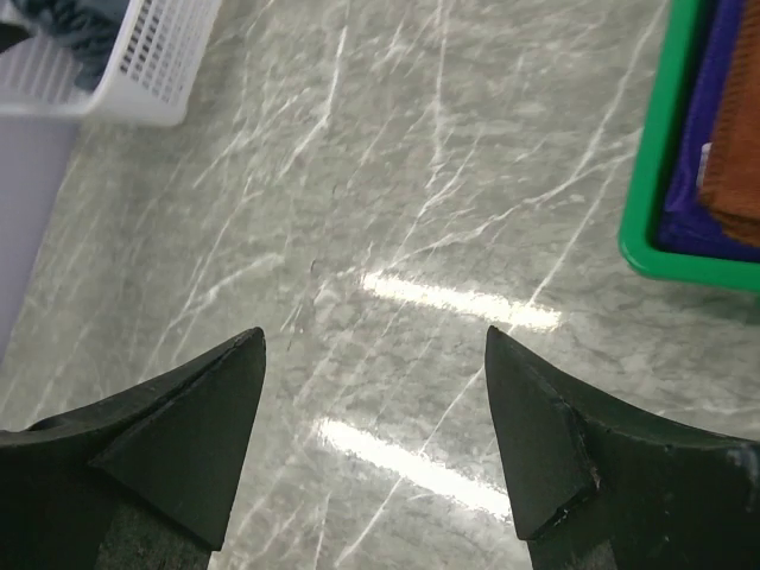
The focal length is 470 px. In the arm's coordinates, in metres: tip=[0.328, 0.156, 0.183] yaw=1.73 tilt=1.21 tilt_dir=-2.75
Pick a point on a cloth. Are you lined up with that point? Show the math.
Cloth: pixel (729, 195)
Where the gripper would land if it went straight down: (523, 375)
Error right in the image ≈ 0.112 m
Error up in the image ≈ 0.065 m
Image right, in the arm's axes = (cos(yaw), sin(yaw)) = (cos(1.73), sin(1.73)) = (-0.159, 0.987)
Image up, in the arm's axes = (-sin(yaw), cos(yaw)) = (-0.987, -0.159)
Move = error right × image right + error up × image up = 0.112 × (-0.159, 0.987) + 0.065 × (-0.987, -0.159) = (-0.082, 0.100) m
Target = tip + move = (0.328, 0.156) + (-0.082, 0.100) = (0.246, 0.256) m
Length of the move = √((-0.082)² + 0.100²) = 0.129 m
Lined up (within 0.02 m)? 0.129 ≥ 0.02, so no
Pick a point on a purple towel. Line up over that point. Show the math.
Purple towel: pixel (690, 230)
Where the gripper would land if it went straight down: (523, 375)
Error right in the image ≈ 0.097 m
Error up in the image ≈ 0.058 m
Image right, in the arm's axes = (cos(yaw), sin(yaw)) = (cos(1.73), sin(1.73)) = (-0.159, 0.987)
Image up, in the arm's axes = (-sin(yaw), cos(yaw)) = (-0.987, -0.159)
Move = error right × image right + error up × image up = 0.097 × (-0.159, 0.987) + 0.058 × (-0.987, -0.159) = (-0.073, 0.087) m
Target = tip + move = (0.328, 0.156) + (-0.073, 0.087) = (0.255, 0.243) m
Length of the move = √((-0.073)² + 0.087²) = 0.114 m
Lined up before moving (within 0.02 m)? 0.114 ≥ 0.02, so no
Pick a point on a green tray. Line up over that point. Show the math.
Green tray: pixel (742, 279)
Where the gripper would land if it went straight down: (523, 375)
Error right in the image ≈ 0.112 m
Error up in the image ≈ 0.032 m
Image right, in the arm's axes = (cos(yaw), sin(yaw)) = (cos(1.73), sin(1.73)) = (-0.159, 0.987)
Image up, in the arm's axes = (-sin(yaw), cos(yaw)) = (-0.987, -0.159)
Move = error right × image right + error up × image up = 0.112 × (-0.159, 0.987) + 0.032 × (-0.987, -0.159) = (-0.049, 0.105) m
Target = tip + move = (0.328, 0.156) + (-0.049, 0.105) = (0.279, 0.261) m
Length of the move = √((-0.049)² + 0.105²) = 0.116 m
Lined up before moving (within 0.02 m)? 0.116 ≥ 0.02, so no
